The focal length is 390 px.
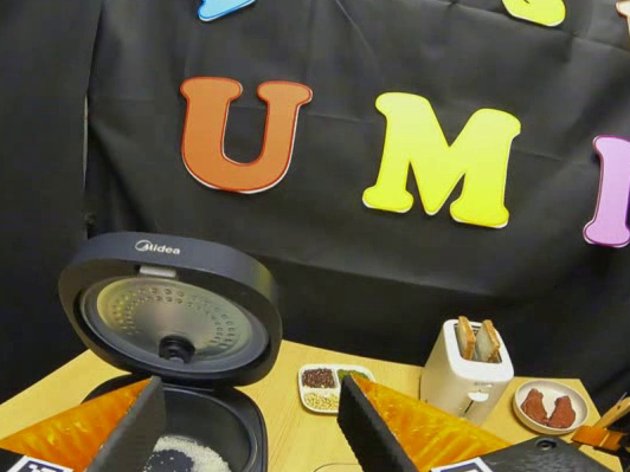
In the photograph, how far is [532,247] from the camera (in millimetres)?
765

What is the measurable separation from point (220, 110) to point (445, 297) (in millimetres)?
717

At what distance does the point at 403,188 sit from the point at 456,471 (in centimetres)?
77.8

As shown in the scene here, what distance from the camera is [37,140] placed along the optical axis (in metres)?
0.696

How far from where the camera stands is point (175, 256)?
271 millimetres

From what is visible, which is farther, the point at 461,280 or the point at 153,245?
the point at 461,280

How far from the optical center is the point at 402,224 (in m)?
0.817

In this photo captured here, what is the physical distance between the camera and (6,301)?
0.704 m

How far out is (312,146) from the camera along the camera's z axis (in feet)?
2.677

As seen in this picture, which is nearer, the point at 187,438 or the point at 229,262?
the point at 229,262

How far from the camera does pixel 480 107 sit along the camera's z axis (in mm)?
741

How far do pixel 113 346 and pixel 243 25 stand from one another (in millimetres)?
825

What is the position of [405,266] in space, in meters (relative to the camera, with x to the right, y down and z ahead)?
(0.204, 0.079, 0.829)

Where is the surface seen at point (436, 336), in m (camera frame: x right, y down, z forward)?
(0.295, 0.272, 0.845)

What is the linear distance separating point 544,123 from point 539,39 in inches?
9.37

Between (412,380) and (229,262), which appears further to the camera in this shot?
(412,380)

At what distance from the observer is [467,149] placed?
0.767m

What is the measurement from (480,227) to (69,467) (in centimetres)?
85.2

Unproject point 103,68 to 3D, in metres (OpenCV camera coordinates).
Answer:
(-0.536, -0.499, 0.777)

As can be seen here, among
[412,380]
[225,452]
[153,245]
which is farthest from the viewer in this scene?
[412,380]

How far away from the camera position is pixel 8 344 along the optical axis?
0.719m

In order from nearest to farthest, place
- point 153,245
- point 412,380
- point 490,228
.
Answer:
1. point 153,245
2. point 412,380
3. point 490,228

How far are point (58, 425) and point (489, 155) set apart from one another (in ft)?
2.841
